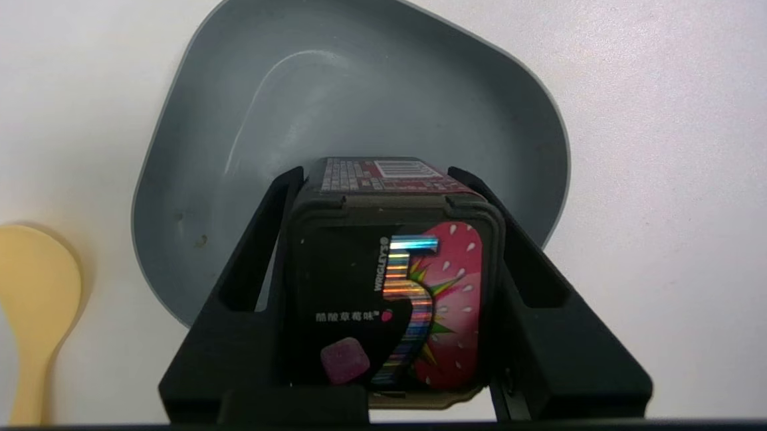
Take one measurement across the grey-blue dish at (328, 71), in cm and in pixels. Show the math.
Physical span ≈ 13.3 cm
Edge pixels: (142, 170), (536, 79)
Apparent span = sqrt((536 - 142)^2 + (170 - 79)^2) = 404 px
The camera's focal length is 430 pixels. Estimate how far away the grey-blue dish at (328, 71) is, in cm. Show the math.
Distance = focal length * physical span / apparent span = 430 * 13.3 / 404 = 14.2 cm
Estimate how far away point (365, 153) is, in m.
0.162
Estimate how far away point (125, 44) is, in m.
0.165
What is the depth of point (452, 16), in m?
0.154
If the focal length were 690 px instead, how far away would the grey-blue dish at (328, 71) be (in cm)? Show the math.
Distance = focal length * physical span / apparent span = 690 * 13.3 / 404 = 22.7 cm
